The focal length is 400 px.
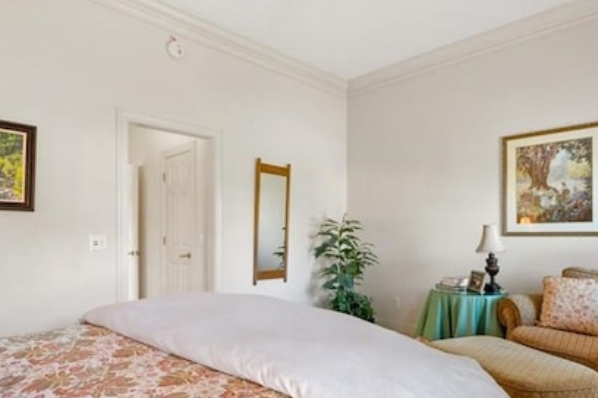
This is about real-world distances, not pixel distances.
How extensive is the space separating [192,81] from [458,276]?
2896 mm

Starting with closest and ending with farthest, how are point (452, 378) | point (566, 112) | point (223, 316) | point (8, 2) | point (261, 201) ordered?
point (452, 378), point (223, 316), point (8, 2), point (566, 112), point (261, 201)

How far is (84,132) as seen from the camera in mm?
2894

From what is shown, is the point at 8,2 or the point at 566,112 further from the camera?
the point at 566,112

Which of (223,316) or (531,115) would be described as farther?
(531,115)

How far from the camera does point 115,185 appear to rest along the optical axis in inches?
118

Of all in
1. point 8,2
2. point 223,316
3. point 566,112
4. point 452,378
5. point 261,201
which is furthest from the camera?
point 261,201

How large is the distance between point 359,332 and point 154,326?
758 millimetres

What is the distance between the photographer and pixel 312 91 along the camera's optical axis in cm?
452

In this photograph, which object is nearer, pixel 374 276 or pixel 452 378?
pixel 452 378

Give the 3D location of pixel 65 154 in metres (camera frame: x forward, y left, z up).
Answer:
(2.80, 1.57, 0.28)

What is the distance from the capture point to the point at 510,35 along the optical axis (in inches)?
140

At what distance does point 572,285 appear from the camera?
2.62 meters

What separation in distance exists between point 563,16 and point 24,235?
4228 mm

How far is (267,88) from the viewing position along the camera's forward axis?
409 cm

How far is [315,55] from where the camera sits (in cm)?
416

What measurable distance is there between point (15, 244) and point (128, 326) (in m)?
1.47

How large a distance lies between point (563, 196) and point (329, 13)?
2.38m

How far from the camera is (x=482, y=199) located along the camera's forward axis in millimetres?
3628

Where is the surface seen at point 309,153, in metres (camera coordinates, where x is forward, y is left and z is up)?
(4.44, -0.13, 0.47)

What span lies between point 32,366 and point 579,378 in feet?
7.22

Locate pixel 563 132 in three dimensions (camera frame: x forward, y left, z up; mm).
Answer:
(3218, -2112, 512)

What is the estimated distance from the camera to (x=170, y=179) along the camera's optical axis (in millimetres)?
4349
